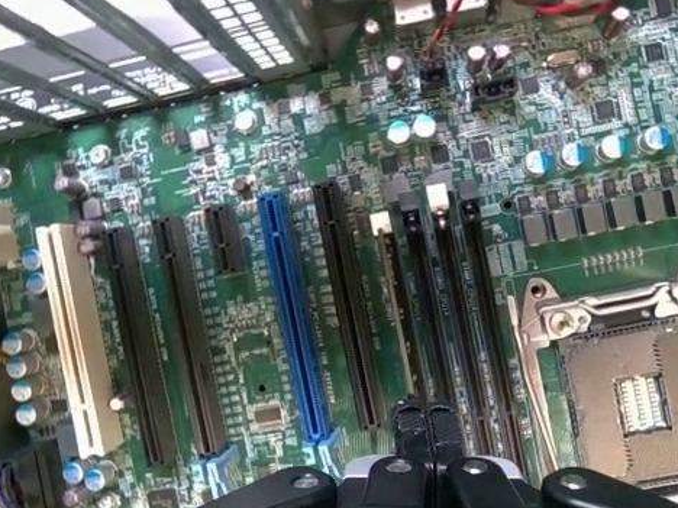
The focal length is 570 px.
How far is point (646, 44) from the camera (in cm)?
20.2
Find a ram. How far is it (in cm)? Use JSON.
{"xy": [400, 310], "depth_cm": 20.7}
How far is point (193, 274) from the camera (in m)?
0.215
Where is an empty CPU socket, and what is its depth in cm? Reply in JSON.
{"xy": [632, 391], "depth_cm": 20.3}
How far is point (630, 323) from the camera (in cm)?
20.1
